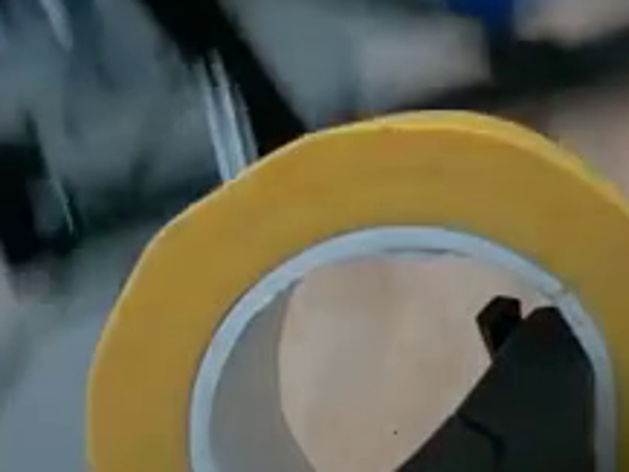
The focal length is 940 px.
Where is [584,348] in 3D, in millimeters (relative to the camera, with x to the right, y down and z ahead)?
(25, 11, 85)

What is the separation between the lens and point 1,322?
104.83 inches

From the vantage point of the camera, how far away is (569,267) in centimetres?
8.4

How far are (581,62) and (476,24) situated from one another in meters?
0.071

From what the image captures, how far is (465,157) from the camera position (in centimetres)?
8.5

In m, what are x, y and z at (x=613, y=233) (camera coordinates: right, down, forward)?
(0.027, 0.000, 0.082)

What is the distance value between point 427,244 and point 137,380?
0.102ft

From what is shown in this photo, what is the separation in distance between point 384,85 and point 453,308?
0.237 meters

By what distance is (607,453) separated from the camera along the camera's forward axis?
86mm

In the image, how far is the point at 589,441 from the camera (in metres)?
0.072

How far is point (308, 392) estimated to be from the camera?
0.533 meters

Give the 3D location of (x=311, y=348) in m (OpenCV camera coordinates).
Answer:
(0.002, 0.064, 0.559)

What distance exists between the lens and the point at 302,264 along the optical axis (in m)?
0.091

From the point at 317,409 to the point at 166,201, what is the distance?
0.285m

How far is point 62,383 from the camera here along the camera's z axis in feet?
7.518

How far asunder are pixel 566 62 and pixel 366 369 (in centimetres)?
23.1

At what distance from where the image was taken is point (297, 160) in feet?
0.294
